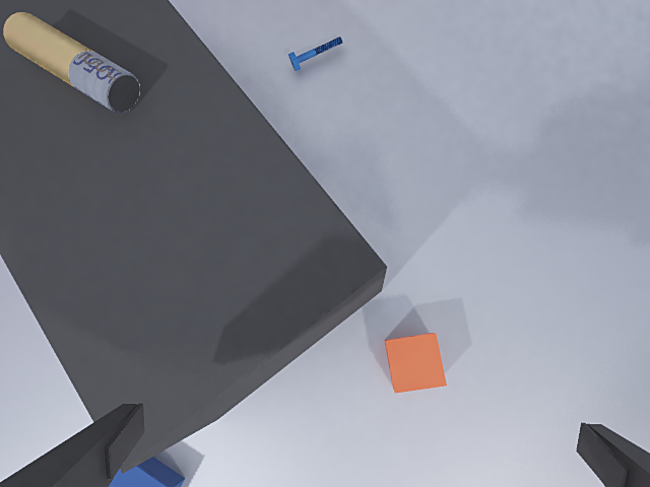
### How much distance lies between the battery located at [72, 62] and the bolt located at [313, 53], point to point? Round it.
about 13 cm

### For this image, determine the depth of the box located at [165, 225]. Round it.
about 14 cm

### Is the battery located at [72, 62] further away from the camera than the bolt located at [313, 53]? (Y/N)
N

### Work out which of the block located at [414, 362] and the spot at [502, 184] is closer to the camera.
the block located at [414, 362]

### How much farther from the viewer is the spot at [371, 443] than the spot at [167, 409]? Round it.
about 7 cm

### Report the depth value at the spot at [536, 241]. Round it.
about 21 cm

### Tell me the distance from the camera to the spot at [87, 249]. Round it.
about 14 cm

